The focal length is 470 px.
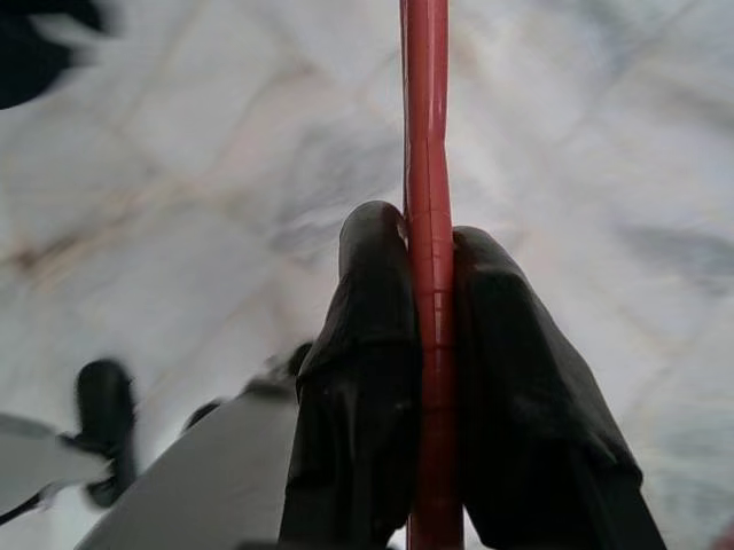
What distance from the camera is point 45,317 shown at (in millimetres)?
611

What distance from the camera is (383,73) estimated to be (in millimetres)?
655

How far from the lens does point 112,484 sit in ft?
1.924

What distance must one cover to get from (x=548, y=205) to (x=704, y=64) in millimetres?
391

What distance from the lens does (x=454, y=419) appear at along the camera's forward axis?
0.066m

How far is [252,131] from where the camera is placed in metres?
0.643

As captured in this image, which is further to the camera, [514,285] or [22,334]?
[22,334]

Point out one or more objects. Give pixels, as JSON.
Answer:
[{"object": "red hanger", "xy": [427, 138]}]

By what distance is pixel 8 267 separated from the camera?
0.617m

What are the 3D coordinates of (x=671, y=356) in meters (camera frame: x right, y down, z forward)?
(0.422, 0.123, 0.652)

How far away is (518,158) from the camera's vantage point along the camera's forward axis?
65.7cm

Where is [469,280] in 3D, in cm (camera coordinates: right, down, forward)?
(1.5, 0.2, 7.0)

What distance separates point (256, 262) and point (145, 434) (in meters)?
0.268

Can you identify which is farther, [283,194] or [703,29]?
[703,29]

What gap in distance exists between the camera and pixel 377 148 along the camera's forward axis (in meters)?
0.649

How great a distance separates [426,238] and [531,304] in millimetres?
20

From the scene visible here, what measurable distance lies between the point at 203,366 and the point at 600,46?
29.23 inches

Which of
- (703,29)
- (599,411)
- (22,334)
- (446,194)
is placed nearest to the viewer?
(599,411)
